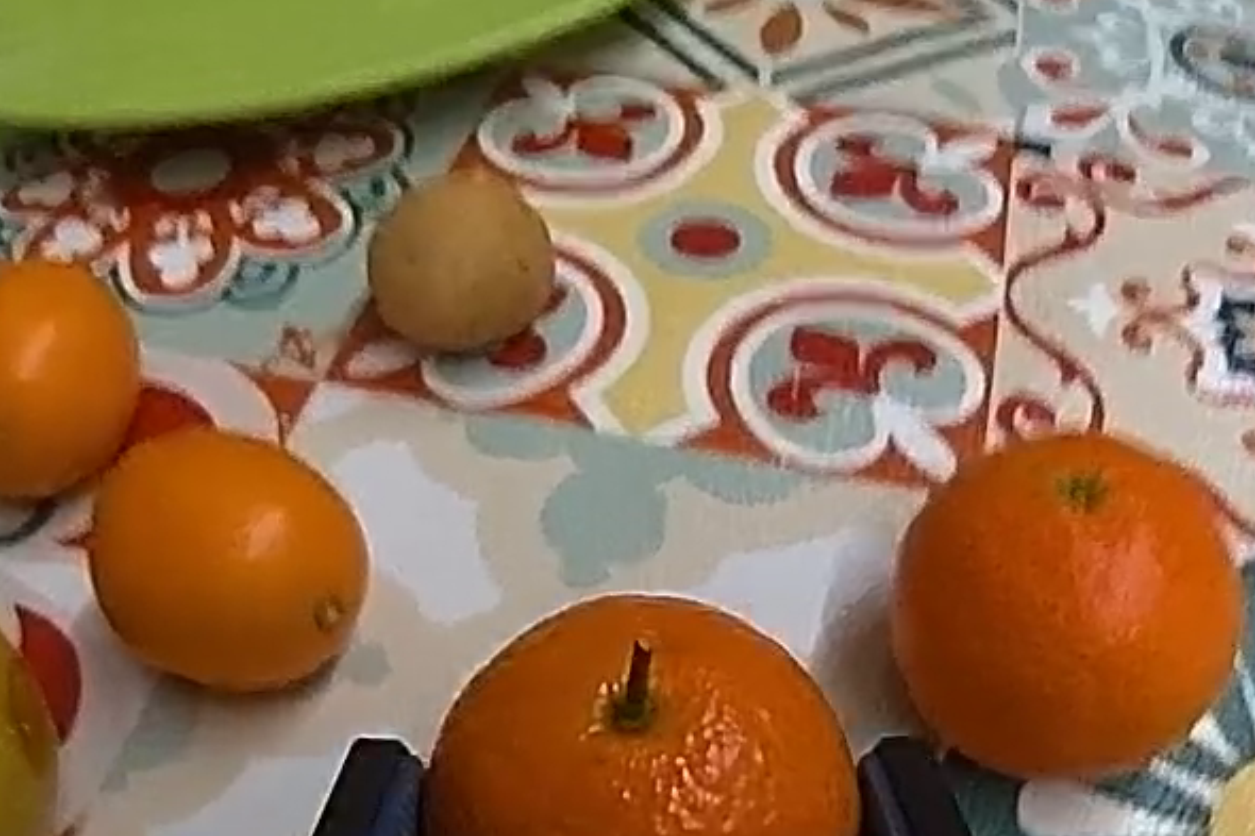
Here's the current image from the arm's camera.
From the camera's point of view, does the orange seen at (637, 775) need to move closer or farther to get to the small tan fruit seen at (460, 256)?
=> Farther.
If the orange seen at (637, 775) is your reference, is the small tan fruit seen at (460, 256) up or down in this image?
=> Up.
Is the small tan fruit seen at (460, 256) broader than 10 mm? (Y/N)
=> Y.
